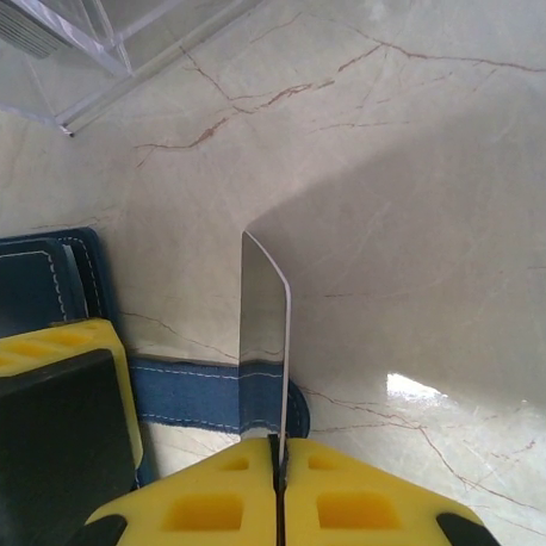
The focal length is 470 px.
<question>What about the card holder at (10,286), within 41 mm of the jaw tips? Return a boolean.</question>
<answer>false</answer>
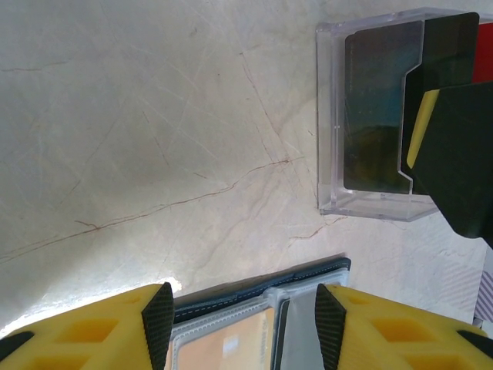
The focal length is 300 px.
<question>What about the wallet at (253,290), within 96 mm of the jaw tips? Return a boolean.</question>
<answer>true</answer>
